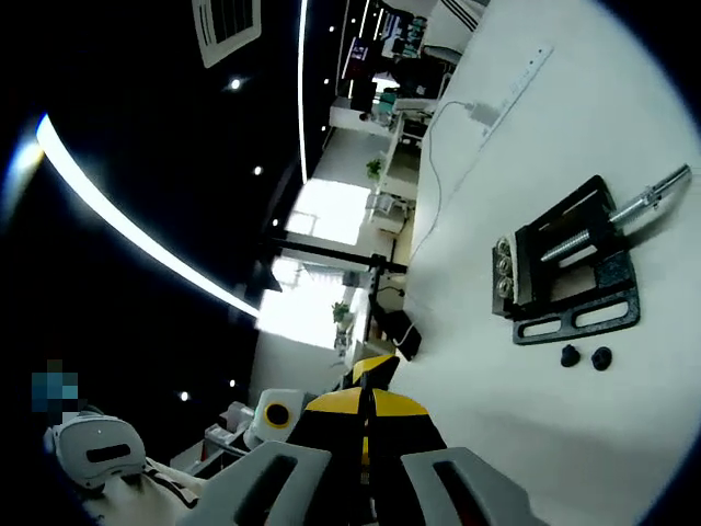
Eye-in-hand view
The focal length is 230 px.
<question>Say the depth of the point at (485,115).</question>
<answer>Depth: 308 millimetres.</answer>
<question>Say the depth of the point at (183,396).</question>
<answer>Depth: 2280 millimetres.</answer>
<question>Say the depth of the point at (165,251).</question>
<answer>Depth: 1197 millimetres.</answer>
